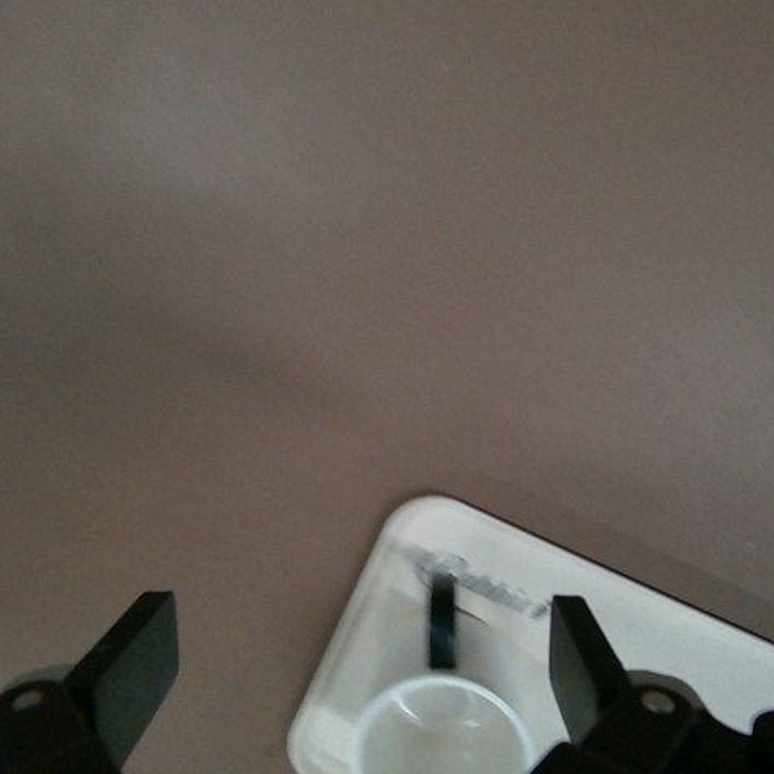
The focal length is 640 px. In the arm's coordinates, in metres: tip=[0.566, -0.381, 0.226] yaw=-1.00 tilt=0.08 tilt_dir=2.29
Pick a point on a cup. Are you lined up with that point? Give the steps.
Cup: pixel (439, 715)
Spot straight below the gripper: (416, 451)
Gap right in the image ≈ 0.013 m
Gap up in the image ≈ -0.174 m
Image right, in the arm's axes = (cos(yaw), sin(yaw)) = (cos(-1.00), sin(-1.00)) = (0.540, -0.841)
Image up, in the arm's axes = (-sin(yaw), cos(yaw)) = (0.841, 0.540)
Move = gap right · image right + gap up · image up = 0.013 · (0.540, -0.841) + (-0.174) · (0.841, 0.540) = (-0.139, -0.105) m
Goal = tip + move = (0.566, -0.381) + (-0.139, -0.105) = (0.427, -0.486) m
Length of the move = √((-0.139)² + (-0.105)²) = 0.174 m
Lined up (within 0.02 m)? 0.174 ≥ 0.02, so no
